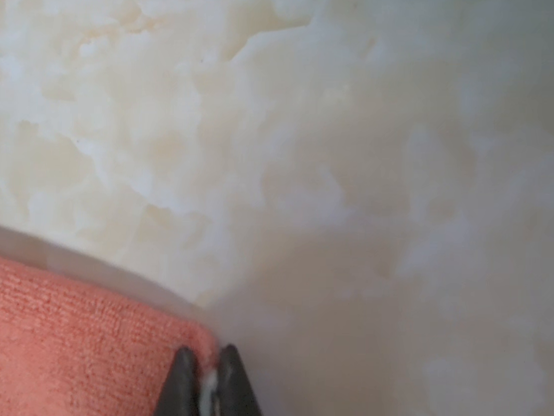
distance from camera to pixel 447,174?
[A] 15.3 cm [B] 10.2 cm
B
Depth of pixel 7,206 from the viewer?
[A] 10.3 cm [B] 17.2 cm [C] 28.9 cm
A
what depth is pixel 484,162 at
[A] 10.2 cm [B] 5.0 cm
A
What's the z-distance of pixel 1,354 from the camera?
[A] 36.6 cm [B] 10.5 cm [C] 24.2 cm [D] 15.9 cm
B
